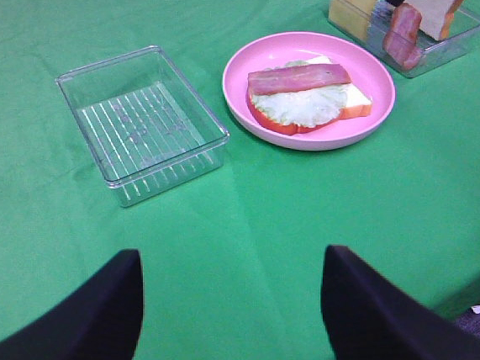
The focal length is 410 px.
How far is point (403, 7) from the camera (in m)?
0.518
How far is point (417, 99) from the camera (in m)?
0.539
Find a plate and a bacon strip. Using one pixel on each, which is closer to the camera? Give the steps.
Plate: at (270, 51), depth ≈ 57.5 cm
Bacon strip: at (296, 78), depth ≈ 51.7 cm
Comparison: 51.7 < 57.5
Closer: bacon strip
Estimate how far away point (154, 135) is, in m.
0.495
